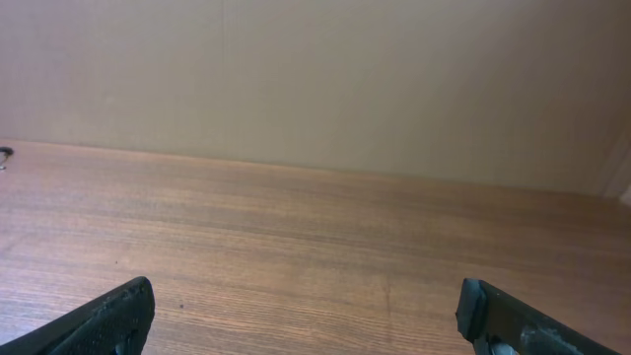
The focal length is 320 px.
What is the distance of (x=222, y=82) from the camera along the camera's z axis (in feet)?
1.926

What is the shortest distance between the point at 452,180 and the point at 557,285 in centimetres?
27.7

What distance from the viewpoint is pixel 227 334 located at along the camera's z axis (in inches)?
11.46

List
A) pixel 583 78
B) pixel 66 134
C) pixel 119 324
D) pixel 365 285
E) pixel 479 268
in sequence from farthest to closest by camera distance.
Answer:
pixel 66 134
pixel 583 78
pixel 479 268
pixel 365 285
pixel 119 324

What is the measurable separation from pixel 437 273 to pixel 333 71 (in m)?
0.368

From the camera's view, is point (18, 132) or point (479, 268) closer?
point (479, 268)

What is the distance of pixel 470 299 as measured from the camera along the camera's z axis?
3.64 inches

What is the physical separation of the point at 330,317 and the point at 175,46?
518 millimetres

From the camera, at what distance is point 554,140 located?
57.6cm

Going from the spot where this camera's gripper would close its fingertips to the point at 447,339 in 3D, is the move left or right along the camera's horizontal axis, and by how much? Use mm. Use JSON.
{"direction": "right", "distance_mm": 128}

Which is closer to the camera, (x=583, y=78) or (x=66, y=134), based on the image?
(x=583, y=78)

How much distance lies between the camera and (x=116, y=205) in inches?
18.52

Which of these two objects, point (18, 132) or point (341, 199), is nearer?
point (341, 199)

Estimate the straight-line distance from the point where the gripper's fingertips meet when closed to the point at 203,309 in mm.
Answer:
262

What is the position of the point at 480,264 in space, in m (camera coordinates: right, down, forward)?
(0.214, 0.111, 0.403)

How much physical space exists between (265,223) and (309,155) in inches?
8.51

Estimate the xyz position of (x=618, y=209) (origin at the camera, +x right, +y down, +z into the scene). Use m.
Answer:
(0.548, 0.058, 0.566)

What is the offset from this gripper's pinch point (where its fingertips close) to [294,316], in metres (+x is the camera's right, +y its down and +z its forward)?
(-0.017, 0.103, 0.220)

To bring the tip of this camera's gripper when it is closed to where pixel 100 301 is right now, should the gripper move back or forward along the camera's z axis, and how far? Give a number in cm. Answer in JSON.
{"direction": "back", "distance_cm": 2.1}

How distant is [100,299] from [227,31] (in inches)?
21.97

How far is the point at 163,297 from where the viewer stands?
325 millimetres

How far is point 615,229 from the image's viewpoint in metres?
0.503

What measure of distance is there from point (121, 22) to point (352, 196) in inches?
19.93

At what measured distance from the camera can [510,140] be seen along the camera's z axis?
0.584m

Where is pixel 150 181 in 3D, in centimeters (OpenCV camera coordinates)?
(-27.6, 0.9, 54.3)

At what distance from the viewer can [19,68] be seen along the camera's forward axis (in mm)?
608

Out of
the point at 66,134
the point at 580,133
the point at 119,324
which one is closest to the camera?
the point at 119,324
